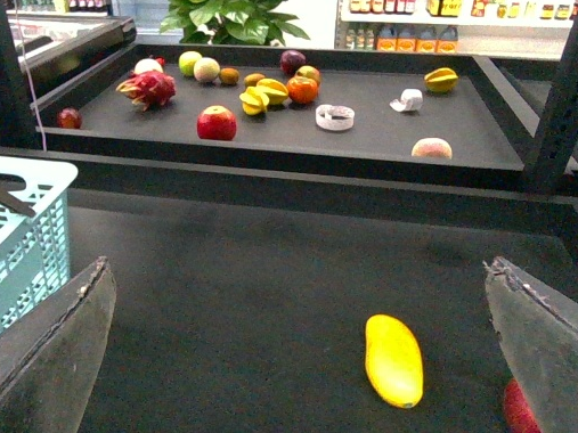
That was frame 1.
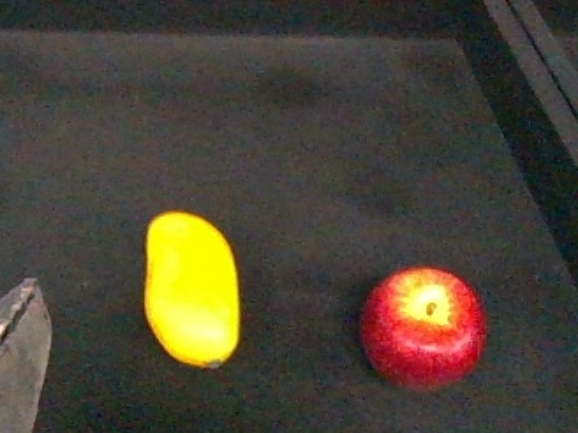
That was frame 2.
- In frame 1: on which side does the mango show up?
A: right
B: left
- A
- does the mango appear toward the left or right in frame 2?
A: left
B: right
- A
